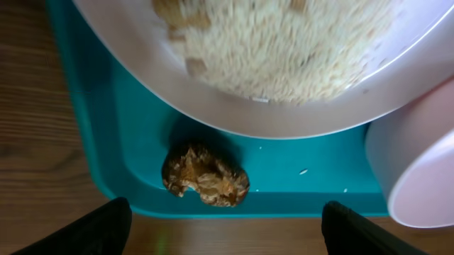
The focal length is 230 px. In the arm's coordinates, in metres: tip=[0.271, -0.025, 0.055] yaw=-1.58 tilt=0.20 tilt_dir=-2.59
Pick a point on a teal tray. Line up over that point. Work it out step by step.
Teal tray: at (131, 126)
Where the gripper would land: (216, 122)
Gap right in the picture ≈ -0.052 m
Gap up in the picture ≈ 0.002 m
Picture right, in the arm's axes = (cos(yaw), sin(yaw)) = (cos(-1.58), sin(-1.58)) = (-0.009, -1.000)
Picture up, in the arm's axes = (-sin(yaw), cos(yaw)) = (1.000, -0.009)
Move = gap right · picture right + gap up · picture up = -0.052 · (-0.009, -1.000) + 0.002 · (1.000, -0.009) = (0.002, 0.052) m
Goal = tip + move = (0.271, -0.025) + (0.002, 0.052) = (0.273, 0.027) m
Distance to move = √(0.002² + 0.052²) = 0.052 m
Lined up already (within 0.02 m)? 0.052 ≥ 0.02, so no
